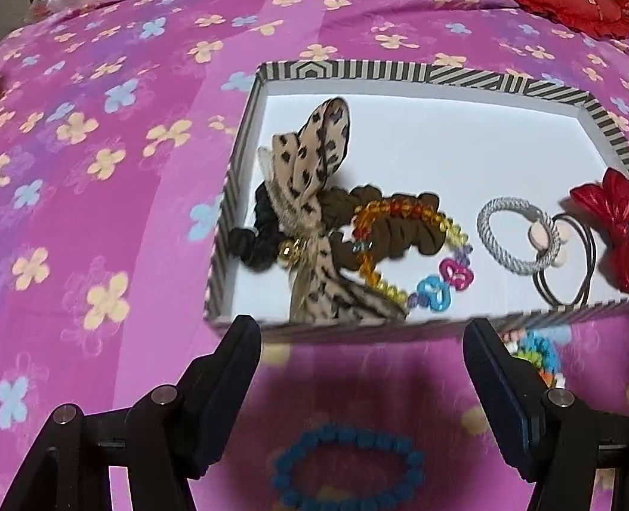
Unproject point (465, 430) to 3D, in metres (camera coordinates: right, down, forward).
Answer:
(0.075, 0.092, 0.164)

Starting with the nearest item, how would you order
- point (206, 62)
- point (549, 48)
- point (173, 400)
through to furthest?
point (173, 400) < point (206, 62) < point (549, 48)

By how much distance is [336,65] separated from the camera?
0.28 m

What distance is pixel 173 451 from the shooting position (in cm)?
6.7

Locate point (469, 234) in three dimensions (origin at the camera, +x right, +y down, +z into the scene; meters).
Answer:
(0.101, -0.013, 0.225)

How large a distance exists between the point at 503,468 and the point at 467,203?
17.4 cm

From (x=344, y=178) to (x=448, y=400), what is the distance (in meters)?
0.16

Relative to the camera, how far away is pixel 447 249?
219mm

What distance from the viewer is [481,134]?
27.7 cm

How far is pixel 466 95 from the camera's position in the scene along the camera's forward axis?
29.5 centimetres

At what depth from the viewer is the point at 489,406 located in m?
0.09

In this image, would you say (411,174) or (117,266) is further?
(411,174)

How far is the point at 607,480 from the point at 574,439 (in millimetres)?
167

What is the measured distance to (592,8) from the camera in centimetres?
43.6

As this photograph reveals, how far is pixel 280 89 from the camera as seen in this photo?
0.30 meters

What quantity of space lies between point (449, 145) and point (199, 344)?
232 millimetres

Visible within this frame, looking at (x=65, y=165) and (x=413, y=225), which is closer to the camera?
(x=413, y=225)

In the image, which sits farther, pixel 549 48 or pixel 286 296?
pixel 549 48

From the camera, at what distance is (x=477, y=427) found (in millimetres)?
164

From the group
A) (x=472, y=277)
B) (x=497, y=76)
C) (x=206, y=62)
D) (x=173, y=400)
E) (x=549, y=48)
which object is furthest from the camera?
(x=549, y=48)

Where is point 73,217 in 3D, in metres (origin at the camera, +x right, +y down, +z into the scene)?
(-0.194, -0.027, 0.247)

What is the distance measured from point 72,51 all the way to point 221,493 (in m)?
0.61

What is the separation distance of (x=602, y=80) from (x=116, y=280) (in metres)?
0.61
